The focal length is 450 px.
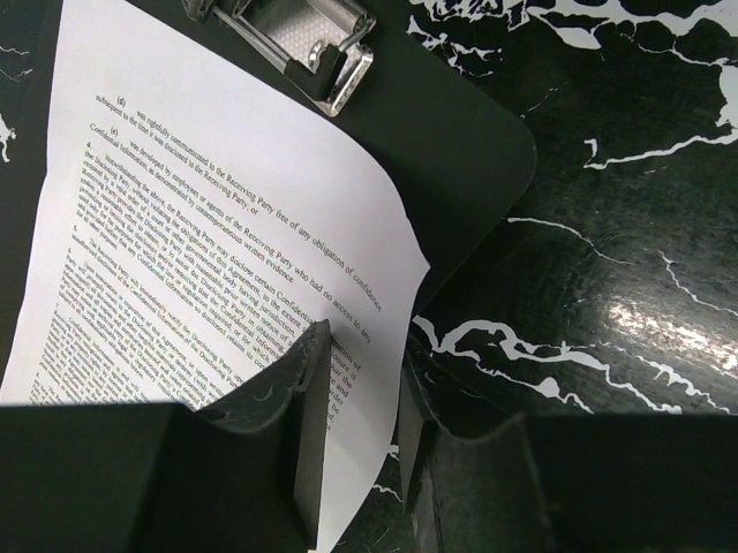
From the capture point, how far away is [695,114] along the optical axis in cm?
14.5

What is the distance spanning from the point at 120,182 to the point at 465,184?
185 millimetres

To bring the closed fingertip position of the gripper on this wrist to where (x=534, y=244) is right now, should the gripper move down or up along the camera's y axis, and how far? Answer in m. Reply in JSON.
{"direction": "up", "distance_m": 0.032}

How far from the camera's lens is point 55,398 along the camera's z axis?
9.73 inches

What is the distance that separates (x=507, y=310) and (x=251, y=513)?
0.414ft

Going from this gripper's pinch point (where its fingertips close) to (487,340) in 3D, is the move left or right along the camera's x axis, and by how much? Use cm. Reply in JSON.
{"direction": "right", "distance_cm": 4.5}

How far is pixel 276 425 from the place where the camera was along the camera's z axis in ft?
0.230

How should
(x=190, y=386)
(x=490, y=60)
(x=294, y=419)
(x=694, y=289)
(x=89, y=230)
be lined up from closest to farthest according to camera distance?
(x=294, y=419)
(x=694, y=289)
(x=490, y=60)
(x=190, y=386)
(x=89, y=230)

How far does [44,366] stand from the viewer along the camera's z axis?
25.1cm

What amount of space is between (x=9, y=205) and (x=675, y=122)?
0.345m

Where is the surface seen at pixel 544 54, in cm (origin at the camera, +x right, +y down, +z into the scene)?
(6.4, -8.3, 16.3)

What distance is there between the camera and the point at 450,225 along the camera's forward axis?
173 millimetres

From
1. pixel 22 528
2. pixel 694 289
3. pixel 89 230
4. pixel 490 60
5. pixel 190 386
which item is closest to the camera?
pixel 22 528

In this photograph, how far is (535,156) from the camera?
0.163 m

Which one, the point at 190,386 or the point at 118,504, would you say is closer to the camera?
the point at 118,504

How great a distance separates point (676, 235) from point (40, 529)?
6.76 inches

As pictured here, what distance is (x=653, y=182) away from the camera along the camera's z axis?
0.149 metres

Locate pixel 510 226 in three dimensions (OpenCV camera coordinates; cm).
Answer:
(5.1, -2.0, 16.6)

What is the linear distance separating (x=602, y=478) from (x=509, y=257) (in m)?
0.140

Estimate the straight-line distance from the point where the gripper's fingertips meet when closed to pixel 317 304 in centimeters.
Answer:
5.0

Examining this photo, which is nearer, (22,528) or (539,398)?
(22,528)

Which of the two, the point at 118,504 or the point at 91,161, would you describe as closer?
the point at 118,504

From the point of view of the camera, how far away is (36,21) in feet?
0.907

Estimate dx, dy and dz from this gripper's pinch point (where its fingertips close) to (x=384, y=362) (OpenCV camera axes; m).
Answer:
(0.007, 0.014, 0.032)

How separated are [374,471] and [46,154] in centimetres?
25.9

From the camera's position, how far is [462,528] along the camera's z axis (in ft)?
0.203

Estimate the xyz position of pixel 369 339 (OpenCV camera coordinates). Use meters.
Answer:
(0.000, 0.024, 0.184)
